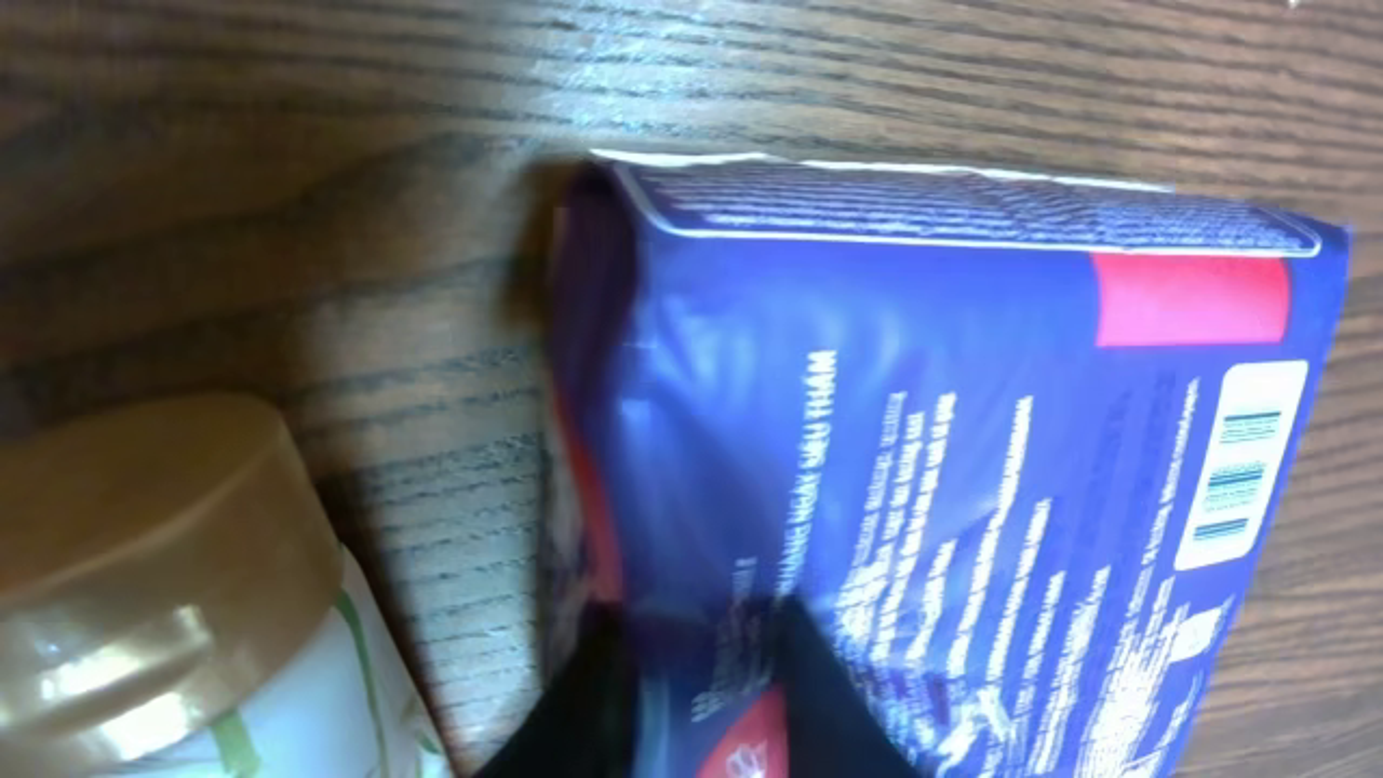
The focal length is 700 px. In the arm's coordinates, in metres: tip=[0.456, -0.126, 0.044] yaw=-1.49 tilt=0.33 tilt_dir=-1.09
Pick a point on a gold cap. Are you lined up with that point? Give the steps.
Gold cap: at (169, 554)
Going straight down, the gripper lands at: (686, 639)
Error right in the image ≈ -0.059 m
Error up in the image ≈ 0.021 m
Image right, in the arm's axes = (cos(yaw), sin(yaw)) = (cos(-1.49), sin(-1.49)) = (0.081, -0.997)
Image up, in the arm's axes = (-sin(yaw), cos(yaw)) = (0.997, 0.081)
Move = error right × image right + error up × image up = -0.059 × (0.081, -0.997) + 0.021 × (0.997, 0.081) = (0.016, 0.061) m
New position = tip + move = (0.456, -0.126) + (0.016, 0.061) = (0.472, -0.065) m
Distance to move = √(0.016² + 0.061²) = 0.063 m
Lined up (within 0.02 m)? 0.063 ≥ 0.02, so no
